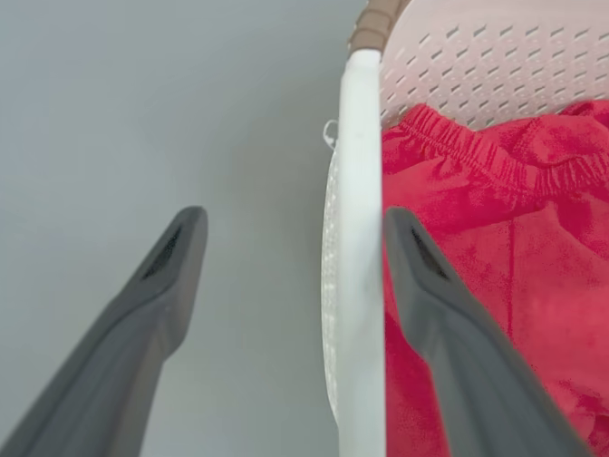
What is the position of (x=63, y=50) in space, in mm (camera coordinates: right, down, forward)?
(-136, -101, 236)

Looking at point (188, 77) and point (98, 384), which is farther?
point (188, 77)

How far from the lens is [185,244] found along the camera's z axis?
0.303 ft

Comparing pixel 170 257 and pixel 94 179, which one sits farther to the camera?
pixel 94 179

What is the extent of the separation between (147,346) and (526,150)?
0.563 feet

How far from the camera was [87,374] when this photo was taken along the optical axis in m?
0.066

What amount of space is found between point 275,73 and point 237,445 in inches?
7.88

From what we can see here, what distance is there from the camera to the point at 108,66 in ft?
0.794

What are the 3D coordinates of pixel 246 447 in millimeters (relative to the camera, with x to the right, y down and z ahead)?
(-29, 109, 228)

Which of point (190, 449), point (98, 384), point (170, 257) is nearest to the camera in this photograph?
point (98, 384)

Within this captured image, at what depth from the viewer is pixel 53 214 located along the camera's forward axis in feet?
0.761

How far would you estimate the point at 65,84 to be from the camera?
0.236m

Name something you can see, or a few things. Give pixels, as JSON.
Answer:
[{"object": "white loop handle", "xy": [358, 274]}]

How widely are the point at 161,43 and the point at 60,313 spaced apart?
16.0 cm

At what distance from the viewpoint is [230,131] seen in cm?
24.6

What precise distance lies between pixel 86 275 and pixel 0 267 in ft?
0.148

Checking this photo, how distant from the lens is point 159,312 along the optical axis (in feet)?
0.256

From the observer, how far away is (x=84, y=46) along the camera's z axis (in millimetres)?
239
